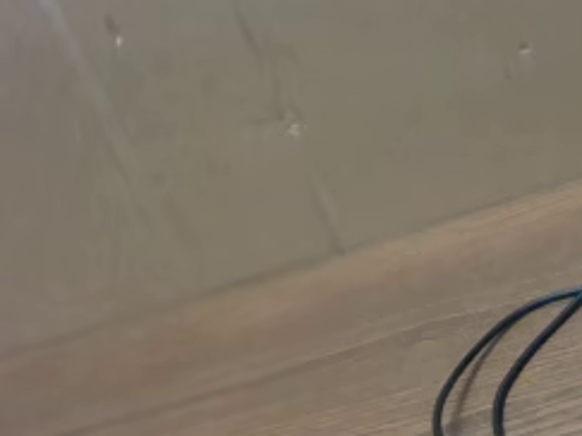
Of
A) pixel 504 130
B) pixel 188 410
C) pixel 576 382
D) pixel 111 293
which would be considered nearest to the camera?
pixel 576 382

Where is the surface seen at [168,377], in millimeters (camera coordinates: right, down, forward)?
(-86, 117, 596)

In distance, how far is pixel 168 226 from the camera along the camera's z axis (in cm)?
70.0

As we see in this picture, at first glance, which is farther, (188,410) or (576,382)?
(188,410)

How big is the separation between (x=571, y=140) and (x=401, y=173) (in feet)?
0.454

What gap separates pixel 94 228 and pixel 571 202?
1.334 feet

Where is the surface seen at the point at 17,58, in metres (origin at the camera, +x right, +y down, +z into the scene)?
(-0.209, -0.125, 0.669)

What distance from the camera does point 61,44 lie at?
25.80 inches

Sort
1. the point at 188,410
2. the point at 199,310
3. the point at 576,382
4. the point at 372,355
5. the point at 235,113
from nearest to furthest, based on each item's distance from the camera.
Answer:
1. the point at 576,382
2. the point at 372,355
3. the point at 188,410
4. the point at 235,113
5. the point at 199,310

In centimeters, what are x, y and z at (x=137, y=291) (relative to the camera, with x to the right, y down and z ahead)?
(-13.2, 6.6, 73.3)

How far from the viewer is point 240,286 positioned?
0.695 meters

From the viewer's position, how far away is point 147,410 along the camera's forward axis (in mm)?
564

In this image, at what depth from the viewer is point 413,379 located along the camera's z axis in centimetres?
45.0

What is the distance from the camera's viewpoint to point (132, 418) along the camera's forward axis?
566 mm

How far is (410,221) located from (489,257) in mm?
112

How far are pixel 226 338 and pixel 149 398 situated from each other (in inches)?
2.74

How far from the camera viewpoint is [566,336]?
41.5 centimetres

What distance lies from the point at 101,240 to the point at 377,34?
12.01 inches

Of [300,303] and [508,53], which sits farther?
[300,303]

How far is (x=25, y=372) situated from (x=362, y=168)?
0.348 meters

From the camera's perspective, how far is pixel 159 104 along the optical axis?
0.656m

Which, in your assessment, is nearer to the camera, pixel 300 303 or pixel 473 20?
pixel 473 20

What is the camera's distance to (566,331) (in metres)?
0.420
